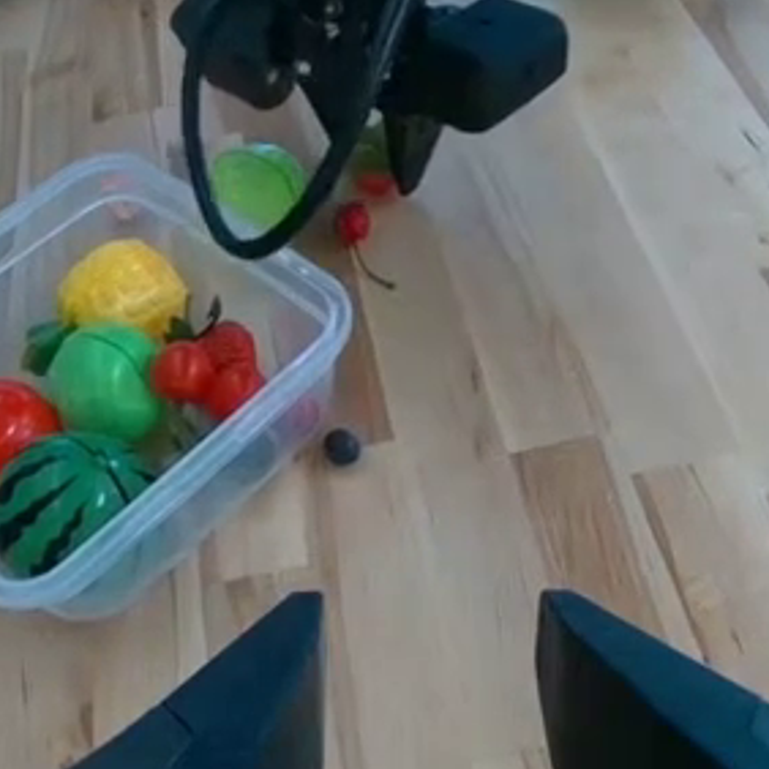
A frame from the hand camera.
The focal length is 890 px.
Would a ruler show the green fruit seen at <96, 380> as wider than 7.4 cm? No
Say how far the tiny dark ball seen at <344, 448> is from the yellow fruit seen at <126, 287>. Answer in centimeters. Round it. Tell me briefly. About 12 cm apart.
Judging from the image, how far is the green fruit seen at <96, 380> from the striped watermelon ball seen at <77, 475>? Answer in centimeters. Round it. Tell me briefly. About 5 cm apart.
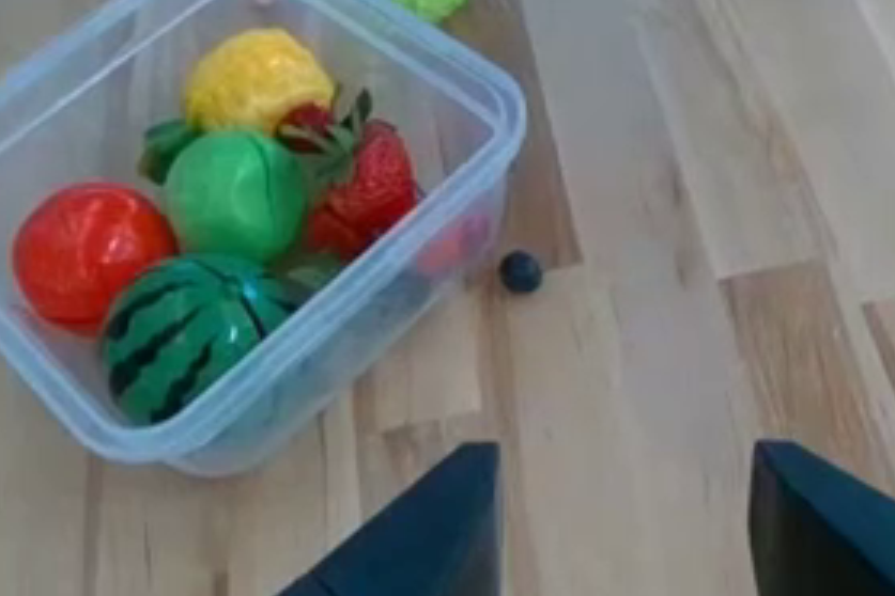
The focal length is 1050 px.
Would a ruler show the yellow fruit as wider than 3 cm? Yes
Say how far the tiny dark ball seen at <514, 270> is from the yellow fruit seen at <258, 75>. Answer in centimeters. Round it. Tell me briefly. About 12 cm apart.
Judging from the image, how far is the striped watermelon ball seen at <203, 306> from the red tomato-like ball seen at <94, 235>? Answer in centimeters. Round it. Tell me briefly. About 6 cm apart.
